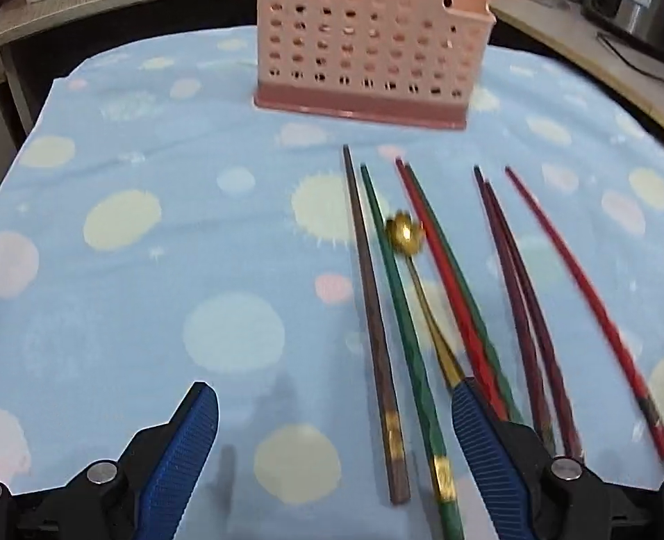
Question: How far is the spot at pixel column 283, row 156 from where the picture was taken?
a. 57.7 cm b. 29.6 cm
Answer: b. 29.6 cm

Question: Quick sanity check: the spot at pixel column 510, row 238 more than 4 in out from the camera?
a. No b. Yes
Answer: b. Yes

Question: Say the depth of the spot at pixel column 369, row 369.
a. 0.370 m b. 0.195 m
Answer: b. 0.195 m

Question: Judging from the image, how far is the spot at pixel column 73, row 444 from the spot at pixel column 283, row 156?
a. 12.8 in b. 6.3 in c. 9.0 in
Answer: c. 9.0 in

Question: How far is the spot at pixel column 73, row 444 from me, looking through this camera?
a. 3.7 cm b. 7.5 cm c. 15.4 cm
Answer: c. 15.4 cm

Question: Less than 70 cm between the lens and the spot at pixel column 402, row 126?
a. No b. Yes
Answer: b. Yes

